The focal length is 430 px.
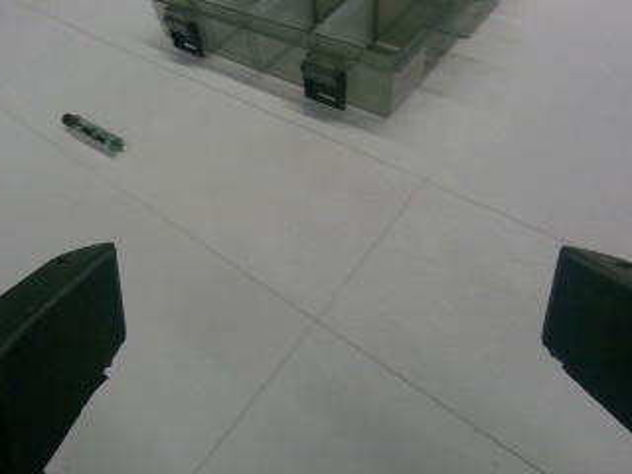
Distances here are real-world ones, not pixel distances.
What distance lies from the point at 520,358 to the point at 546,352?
0.010 meters

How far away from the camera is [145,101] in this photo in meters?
0.276

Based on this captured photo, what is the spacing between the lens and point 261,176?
0.758ft

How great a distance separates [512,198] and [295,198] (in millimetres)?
105

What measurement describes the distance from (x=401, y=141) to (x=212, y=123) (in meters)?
0.114

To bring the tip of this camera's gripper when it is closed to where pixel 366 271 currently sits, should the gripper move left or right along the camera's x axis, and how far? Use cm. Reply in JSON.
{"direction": "right", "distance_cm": 2.0}

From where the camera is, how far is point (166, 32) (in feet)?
1.000

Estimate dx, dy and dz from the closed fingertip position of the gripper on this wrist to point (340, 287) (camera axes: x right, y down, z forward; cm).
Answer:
(0.8, 1.4, 7.8)

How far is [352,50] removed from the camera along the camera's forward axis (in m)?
0.219

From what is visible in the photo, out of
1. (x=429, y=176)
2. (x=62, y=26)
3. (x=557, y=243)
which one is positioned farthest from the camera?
(x=62, y=26)

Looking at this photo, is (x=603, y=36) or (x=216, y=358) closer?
(x=216, y=358)

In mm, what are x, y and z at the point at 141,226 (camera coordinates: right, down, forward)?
(-91, -6, 218)

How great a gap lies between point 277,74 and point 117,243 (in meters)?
0.145

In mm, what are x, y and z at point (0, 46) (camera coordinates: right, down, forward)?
(-258, -156, 334)

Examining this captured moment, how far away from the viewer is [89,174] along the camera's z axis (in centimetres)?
24.3

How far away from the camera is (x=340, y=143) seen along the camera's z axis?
0.787 feet

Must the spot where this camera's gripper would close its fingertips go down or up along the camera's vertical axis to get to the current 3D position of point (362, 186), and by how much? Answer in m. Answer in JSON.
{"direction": "up", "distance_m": 0.034}

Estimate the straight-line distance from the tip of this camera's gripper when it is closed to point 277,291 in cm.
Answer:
8.3

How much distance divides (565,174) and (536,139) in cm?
2.6

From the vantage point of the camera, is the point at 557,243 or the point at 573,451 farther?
the point at 557,243

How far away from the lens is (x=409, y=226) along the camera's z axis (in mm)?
206

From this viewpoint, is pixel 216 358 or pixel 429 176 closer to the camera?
pixel 216 358

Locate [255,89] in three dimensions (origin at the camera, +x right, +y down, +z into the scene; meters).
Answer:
(-0.039, -0.094, 0.273)

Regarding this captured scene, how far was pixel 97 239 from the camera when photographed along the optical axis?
0.216m

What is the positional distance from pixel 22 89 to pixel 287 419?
301mm

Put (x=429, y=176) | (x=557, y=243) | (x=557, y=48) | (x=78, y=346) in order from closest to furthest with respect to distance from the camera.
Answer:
(x=78, y=346) < (x=557, y=243) < (x=429, y=176) < (x=557, y=48)

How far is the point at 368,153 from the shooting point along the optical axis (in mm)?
234
